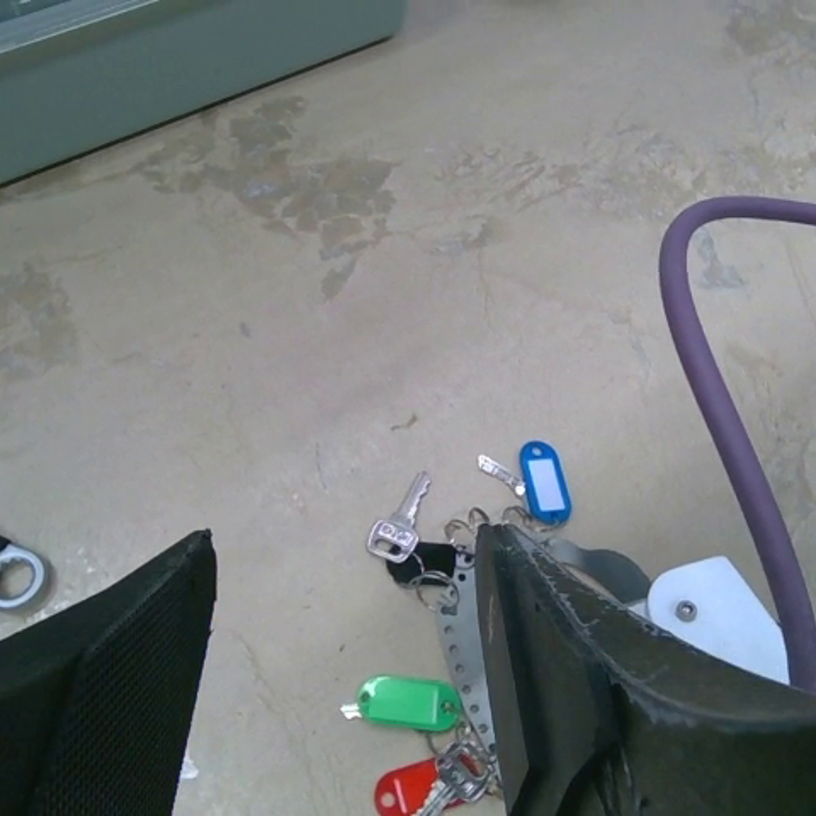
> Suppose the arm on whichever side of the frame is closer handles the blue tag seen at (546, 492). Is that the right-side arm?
yes
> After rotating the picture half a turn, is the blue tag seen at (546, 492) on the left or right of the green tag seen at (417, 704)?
left
